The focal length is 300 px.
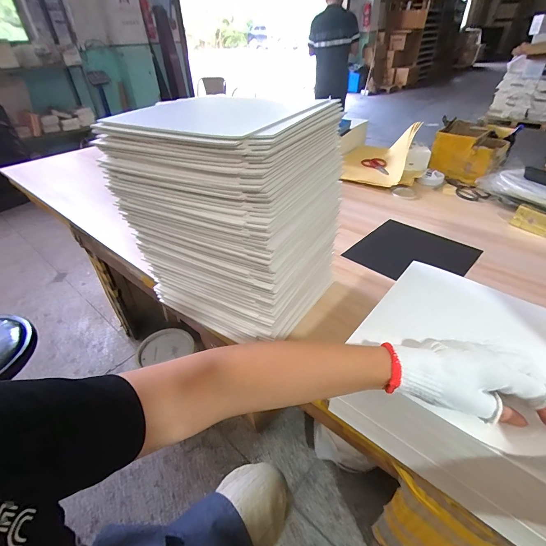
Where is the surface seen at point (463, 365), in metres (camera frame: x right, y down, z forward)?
(0.194, 0.094, 0.309)

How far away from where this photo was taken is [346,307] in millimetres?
640

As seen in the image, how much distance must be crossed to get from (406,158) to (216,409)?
109.9 centimetres

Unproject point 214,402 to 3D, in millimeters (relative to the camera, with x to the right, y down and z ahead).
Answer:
(-59, 132, 308)

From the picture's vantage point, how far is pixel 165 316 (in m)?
1.510

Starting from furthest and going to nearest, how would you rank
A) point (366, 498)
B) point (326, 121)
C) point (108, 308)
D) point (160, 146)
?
1. point (108, 308)
2. point (366, 498)
3. point (326, 121)
4. point (160, 146)

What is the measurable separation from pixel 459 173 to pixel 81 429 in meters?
1.234

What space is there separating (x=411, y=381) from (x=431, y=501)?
0.349 m

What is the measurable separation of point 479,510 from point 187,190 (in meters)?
0.530

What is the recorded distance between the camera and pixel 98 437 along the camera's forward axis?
0.228 m

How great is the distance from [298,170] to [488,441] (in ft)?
1.238

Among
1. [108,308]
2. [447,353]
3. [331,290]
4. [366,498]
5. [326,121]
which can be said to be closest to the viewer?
[447,353]

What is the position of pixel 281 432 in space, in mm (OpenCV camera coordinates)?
(31, 620, 1182)

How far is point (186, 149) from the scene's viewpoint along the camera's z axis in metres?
0.382

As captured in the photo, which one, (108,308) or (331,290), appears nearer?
(331,290)

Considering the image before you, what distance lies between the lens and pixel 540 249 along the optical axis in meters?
0.768

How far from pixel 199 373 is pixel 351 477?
101.7 centimetres

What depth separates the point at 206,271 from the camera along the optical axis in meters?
0.513

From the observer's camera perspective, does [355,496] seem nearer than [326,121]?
No

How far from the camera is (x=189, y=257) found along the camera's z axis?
0.510 m

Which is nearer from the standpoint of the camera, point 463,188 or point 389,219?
point 389,219

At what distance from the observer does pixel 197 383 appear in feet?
1.009

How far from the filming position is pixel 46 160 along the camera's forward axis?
1403 millimetres
